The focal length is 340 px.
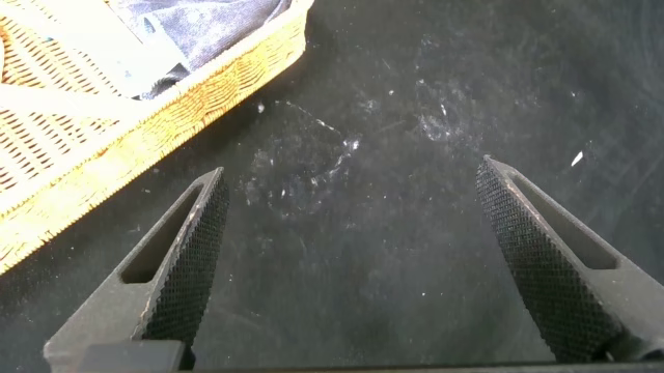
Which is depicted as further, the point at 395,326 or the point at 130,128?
the point at 395,326

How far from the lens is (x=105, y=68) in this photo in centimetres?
26.8

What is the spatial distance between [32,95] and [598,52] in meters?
0.556

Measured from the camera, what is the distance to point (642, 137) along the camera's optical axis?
1.187 ft

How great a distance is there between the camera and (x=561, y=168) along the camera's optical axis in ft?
1.102

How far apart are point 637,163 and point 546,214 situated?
0.376 m

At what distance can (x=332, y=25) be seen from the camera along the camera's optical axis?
13.28 inches

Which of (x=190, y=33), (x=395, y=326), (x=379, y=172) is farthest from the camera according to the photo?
(x=379, y=172)

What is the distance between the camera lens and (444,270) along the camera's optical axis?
28.8cm

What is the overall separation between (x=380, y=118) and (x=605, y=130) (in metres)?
0.253

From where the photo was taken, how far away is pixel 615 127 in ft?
1.182

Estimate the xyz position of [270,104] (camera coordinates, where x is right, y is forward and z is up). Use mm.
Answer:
(-50, 303, 73)

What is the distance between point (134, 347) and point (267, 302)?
0.207 metres

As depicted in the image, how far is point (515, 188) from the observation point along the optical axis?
10.0cm

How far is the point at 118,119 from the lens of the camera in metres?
0.264

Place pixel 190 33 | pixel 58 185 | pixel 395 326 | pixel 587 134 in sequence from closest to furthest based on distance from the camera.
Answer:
pixel 58 185 < pixel 190 33 < pixel 395 326 < pixel 587 134

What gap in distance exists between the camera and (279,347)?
0.826 feet

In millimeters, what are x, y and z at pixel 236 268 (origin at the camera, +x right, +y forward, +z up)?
(-70, 262, -65)

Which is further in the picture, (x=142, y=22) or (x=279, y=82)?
(x=279, y=82)

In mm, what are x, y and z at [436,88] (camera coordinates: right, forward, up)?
(112, 337, 98)

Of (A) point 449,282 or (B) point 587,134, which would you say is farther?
(B) point 587,134

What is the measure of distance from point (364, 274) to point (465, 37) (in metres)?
0.275

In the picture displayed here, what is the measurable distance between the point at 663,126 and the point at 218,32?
47.4cm
